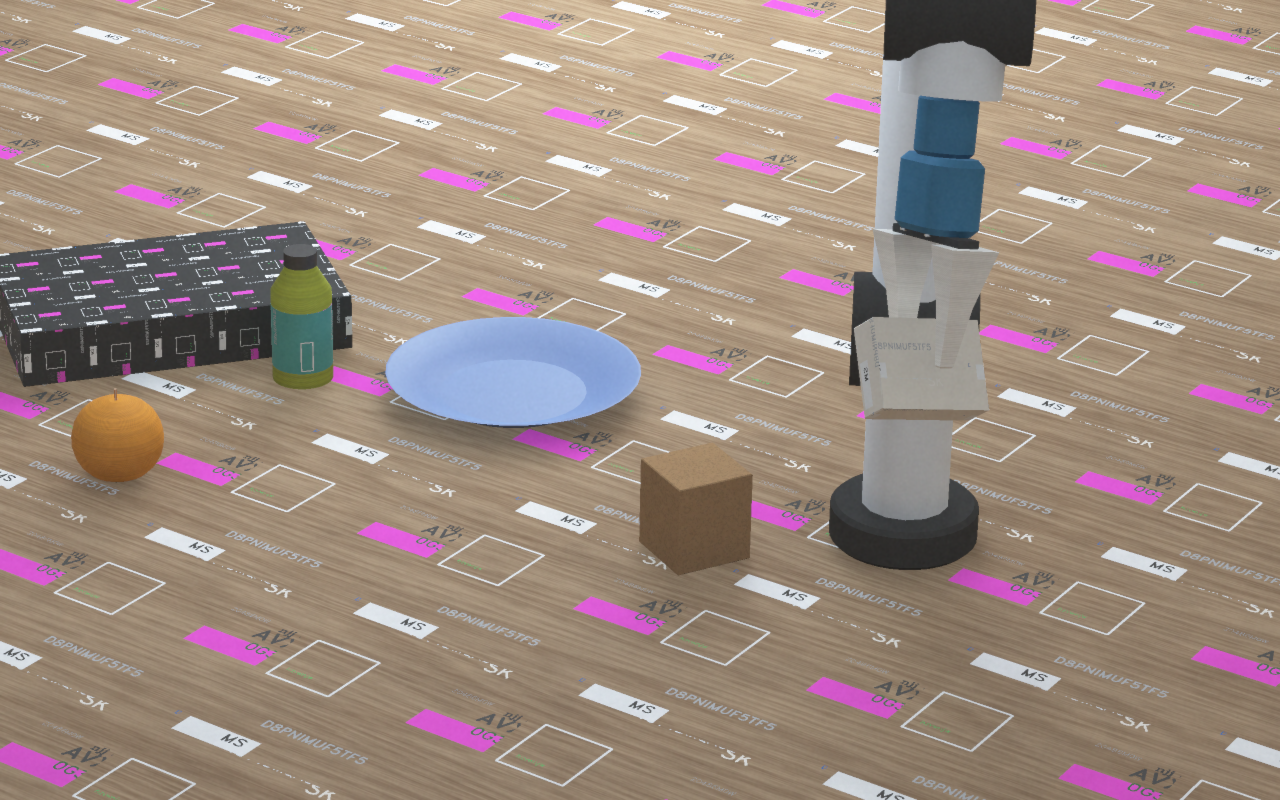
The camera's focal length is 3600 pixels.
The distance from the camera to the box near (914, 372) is 252 cm.
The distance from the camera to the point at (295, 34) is 409 cm.
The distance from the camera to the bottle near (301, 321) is 322 cm.
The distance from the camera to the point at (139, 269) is 335 cm.
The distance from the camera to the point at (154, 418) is 306 cm.
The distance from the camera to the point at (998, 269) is 352 cm.
